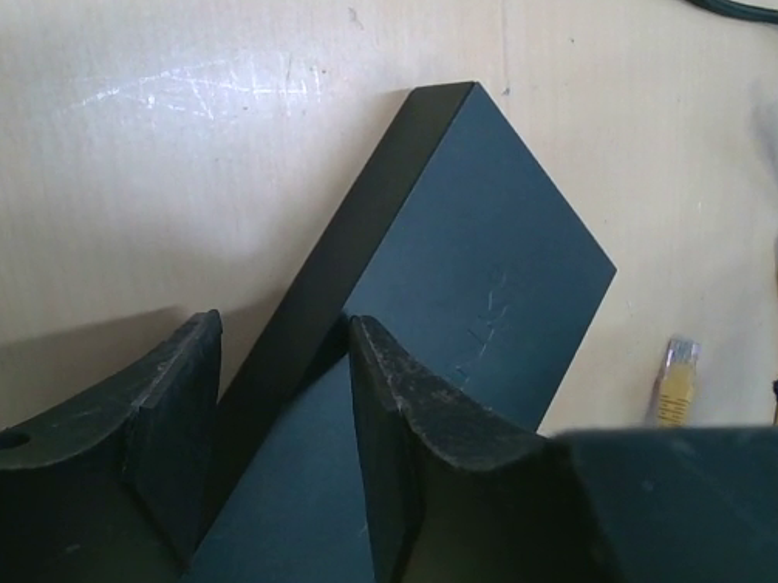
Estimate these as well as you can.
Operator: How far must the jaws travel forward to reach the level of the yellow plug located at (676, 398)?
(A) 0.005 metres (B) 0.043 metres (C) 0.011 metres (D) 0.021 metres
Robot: (B) 0.043 metres
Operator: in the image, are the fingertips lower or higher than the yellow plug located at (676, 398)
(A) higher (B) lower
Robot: (A) higher
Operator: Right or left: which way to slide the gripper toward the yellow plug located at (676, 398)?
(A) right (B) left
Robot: (A) right
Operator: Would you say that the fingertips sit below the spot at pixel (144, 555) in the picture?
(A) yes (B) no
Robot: (B) no
